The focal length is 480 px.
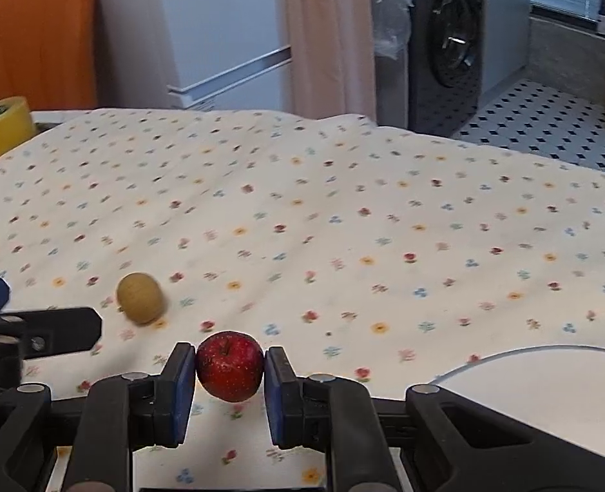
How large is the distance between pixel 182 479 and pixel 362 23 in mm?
1158

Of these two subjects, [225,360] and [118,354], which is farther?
[118,354]

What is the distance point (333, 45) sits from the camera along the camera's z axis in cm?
108.5

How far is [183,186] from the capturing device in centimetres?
35.3

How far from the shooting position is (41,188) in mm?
366

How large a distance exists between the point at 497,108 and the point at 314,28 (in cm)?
134.3

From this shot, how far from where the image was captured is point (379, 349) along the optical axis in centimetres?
22.9

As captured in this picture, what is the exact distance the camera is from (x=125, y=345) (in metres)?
0.24

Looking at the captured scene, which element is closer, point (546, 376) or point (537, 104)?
point (546, 376)

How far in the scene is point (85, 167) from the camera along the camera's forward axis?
0.39 meters

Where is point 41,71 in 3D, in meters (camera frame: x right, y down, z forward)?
(-0.580, -0.401, 0.922)

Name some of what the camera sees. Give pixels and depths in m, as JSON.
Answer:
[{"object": "small red fruit", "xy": [229, 365], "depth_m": 0.130}]

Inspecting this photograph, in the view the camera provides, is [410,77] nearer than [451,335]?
No

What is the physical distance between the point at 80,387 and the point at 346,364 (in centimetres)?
13.3

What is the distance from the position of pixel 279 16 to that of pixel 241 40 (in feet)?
0.42

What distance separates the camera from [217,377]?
0.13 metres

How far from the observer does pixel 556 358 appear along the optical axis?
171mm

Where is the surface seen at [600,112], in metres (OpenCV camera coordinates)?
(1.538, -0.655, 2.033)
